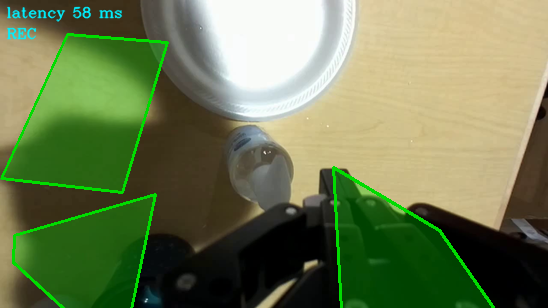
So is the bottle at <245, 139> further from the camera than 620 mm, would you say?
No
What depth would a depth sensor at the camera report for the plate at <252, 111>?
~345 mm
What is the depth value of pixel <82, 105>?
~318 mm
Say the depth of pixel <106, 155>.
~336 mm
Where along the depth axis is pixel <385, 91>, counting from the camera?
~394 mm
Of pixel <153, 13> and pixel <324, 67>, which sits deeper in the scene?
Pixel <324, 67>
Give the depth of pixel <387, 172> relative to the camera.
~428 mm
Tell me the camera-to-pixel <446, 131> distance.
~431 mm
